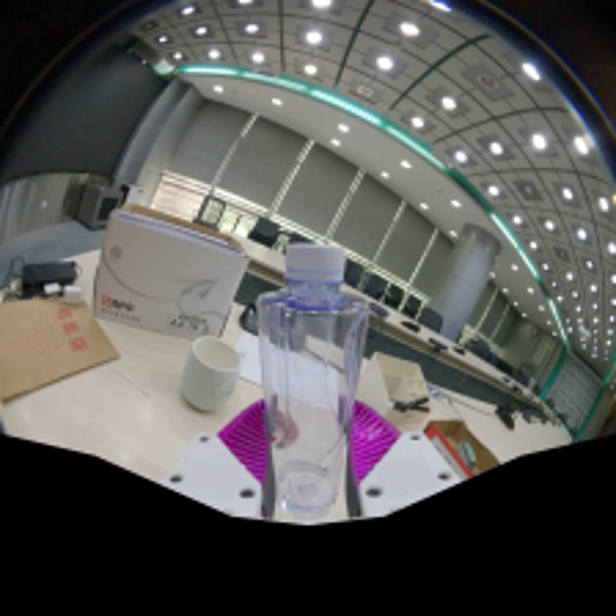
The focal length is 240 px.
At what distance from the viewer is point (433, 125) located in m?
1.914

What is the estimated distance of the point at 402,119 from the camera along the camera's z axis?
2187 mm

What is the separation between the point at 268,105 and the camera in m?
3.205

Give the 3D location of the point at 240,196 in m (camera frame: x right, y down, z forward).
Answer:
(-1.451, -2.320, 4.546)

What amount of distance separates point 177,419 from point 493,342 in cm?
1050.7

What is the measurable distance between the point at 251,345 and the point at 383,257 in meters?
5.609

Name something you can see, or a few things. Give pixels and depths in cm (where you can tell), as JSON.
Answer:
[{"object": "cup", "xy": [213, 378], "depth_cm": 31.2}, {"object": "table", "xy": [97, 413]}, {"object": "box", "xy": [180, 276], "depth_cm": 41.5}, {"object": "bottle", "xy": [317, 372]}]

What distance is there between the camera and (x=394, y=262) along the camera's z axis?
5784 millimetres

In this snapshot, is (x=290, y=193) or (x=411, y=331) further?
(x=290, y=193)

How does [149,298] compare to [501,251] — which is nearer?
[149,298]

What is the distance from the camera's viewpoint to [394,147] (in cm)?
300.6

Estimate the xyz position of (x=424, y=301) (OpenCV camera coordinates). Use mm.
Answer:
(3314, -162, 6355)

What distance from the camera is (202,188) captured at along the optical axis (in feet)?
14.019

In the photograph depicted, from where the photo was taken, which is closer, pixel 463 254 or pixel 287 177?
pixel 463 254

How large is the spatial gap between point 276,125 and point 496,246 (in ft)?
17.513

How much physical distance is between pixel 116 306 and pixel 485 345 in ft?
16.287

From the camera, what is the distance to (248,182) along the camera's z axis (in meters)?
4.461

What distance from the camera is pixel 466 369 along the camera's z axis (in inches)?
84.88
